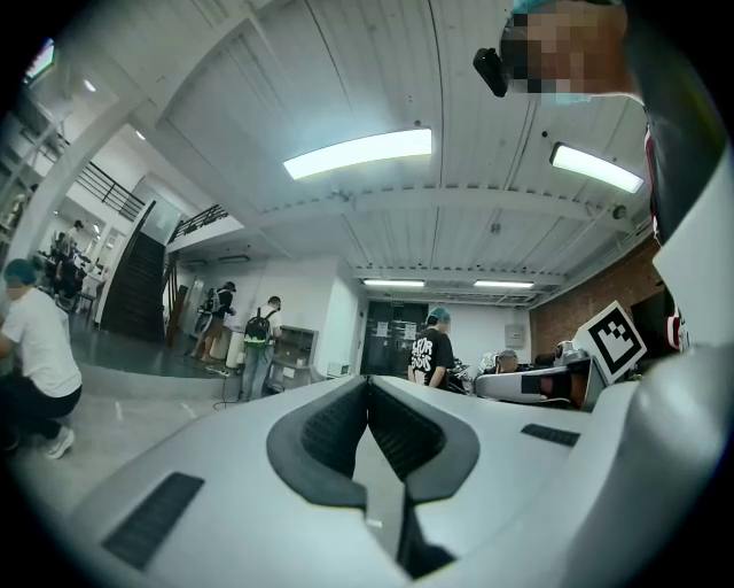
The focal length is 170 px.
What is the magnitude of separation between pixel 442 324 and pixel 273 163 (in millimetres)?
2687

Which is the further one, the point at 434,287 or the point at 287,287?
the point at 434,287

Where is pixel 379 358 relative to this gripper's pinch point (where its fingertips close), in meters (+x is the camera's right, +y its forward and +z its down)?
(0.446, 5.307, 2.096)

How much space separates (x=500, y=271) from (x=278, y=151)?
4701mm

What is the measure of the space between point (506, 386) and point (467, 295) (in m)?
5.674

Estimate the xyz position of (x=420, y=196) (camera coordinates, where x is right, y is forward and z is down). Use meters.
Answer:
(0.676, 1.923, -1.168)

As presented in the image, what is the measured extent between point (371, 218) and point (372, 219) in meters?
0.033

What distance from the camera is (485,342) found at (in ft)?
15.153

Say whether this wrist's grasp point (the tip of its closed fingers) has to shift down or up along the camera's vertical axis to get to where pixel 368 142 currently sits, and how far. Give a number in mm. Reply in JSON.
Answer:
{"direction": "up", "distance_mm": 1186}

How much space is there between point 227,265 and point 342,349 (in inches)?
172.11

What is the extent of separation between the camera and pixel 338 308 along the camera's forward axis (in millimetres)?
3712

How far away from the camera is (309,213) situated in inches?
90.63

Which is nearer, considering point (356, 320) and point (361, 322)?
point (356, 320)

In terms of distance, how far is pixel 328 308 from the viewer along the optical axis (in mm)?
3275

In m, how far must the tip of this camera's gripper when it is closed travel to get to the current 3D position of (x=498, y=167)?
2.387

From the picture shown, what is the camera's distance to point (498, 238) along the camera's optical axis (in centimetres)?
246.1

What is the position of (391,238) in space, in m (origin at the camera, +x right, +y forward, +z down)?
(0.476, 3.013, -0.968)

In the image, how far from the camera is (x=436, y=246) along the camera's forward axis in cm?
302.4

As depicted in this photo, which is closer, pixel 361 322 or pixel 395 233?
pixel 395 233

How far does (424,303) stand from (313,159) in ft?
16.926

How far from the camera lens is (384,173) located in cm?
180.0

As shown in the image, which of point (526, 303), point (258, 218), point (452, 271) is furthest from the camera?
point (526, 303)

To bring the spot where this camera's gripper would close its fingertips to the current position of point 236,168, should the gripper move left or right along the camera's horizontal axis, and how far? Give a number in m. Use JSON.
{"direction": "left", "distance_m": 1.726}

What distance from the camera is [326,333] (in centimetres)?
320.6

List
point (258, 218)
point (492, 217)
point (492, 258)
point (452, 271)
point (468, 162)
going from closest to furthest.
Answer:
point (468, 162) < point (492, 217) < point (258, 218) < point (492, 258) < point (452, 271)

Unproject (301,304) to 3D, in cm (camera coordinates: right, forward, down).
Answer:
(-129.3, 340.4, 25.2)

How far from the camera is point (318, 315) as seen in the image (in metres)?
3.234
